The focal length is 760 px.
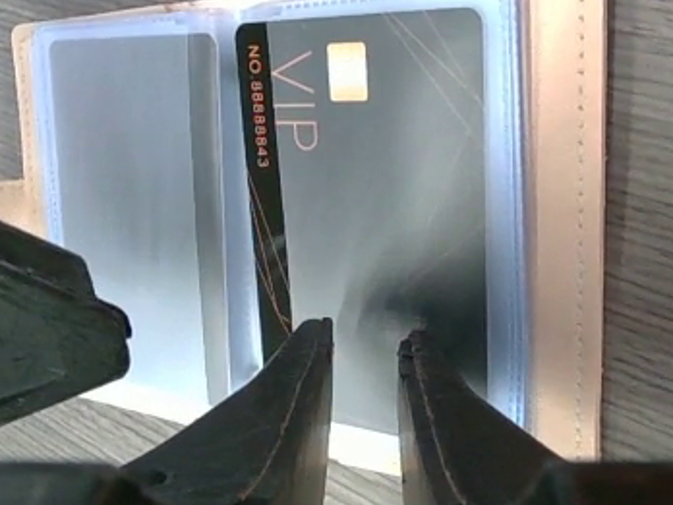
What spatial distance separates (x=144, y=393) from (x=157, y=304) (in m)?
0.026

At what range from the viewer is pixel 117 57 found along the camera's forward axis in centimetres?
18.0

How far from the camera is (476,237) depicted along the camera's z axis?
13.7cm

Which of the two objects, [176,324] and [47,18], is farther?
[47,18]

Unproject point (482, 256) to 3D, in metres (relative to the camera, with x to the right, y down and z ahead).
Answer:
(0.027, 0.001, 0.137)

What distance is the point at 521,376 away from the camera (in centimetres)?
13.9

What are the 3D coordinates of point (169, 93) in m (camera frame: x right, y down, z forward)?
(-0.037, -0.035, 0.171)

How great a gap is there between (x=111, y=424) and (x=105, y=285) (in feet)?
0.162

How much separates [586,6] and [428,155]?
0.037 m

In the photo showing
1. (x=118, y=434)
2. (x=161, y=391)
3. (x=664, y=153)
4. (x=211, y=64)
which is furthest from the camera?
(x=118, y=434)

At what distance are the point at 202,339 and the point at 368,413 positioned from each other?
0.044 meters

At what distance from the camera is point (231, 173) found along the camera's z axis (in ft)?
0.538

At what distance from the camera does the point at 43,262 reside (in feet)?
0.550

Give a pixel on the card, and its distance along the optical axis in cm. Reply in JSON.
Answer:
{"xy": [376, 157], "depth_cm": 14.3}

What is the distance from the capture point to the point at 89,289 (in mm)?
174

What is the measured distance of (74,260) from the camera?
0.571 ft

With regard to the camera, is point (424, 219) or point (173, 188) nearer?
point (424, 219)

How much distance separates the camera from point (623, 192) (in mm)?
130
